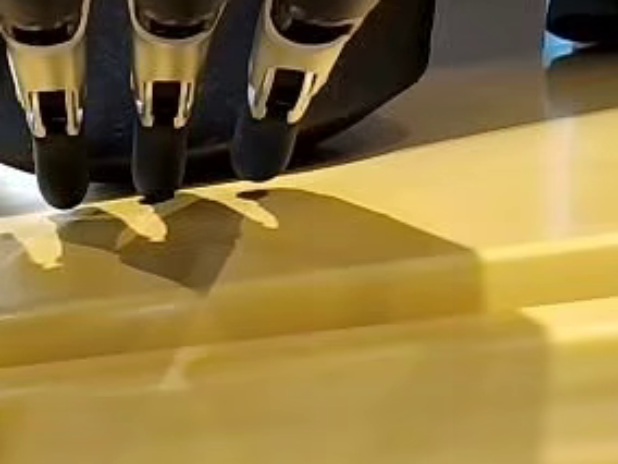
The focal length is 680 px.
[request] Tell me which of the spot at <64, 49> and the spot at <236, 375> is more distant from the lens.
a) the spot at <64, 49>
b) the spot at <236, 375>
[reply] a
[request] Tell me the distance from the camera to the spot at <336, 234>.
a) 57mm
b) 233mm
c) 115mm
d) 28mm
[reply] c
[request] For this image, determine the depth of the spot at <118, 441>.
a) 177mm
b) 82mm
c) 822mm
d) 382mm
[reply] b
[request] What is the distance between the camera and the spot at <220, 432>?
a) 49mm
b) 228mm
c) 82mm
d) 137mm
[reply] c
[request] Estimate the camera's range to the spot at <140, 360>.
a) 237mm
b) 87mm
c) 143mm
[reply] b
